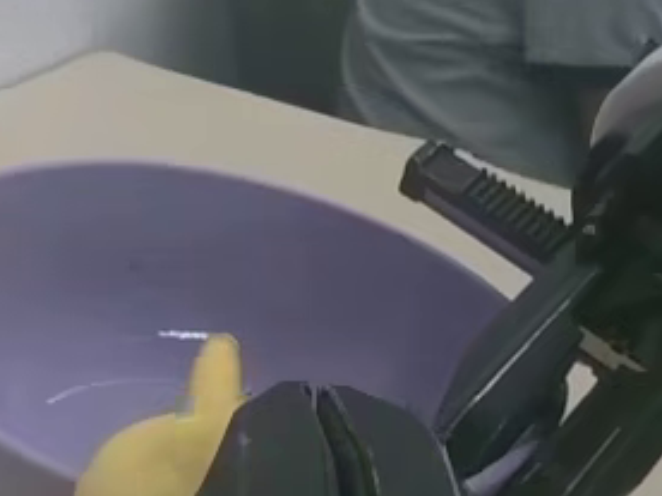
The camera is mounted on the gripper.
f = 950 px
From where the camera stands, is the spot at pixel (29, 176) or the spot at pixel (615, 262) closer?
Answer: the spot at pixel (615, 262)
Depth estimate for the spot at pixel (166, 305), please. [mm]
Answer: 238 mm
Please compute the straight-line distance between the spot at pixel (387, 324) and the spot at pixel (615, 262). [mm]
Answer: 80 mm
Is the spot at pixel (425, 109) in front of the spot at pixel (166, 197), as seen from the camera? Answer yes or no.
Answer: no
What distance separates the spot at pixel (387, 324) from the camera? [mm]
Answer: 241 mm
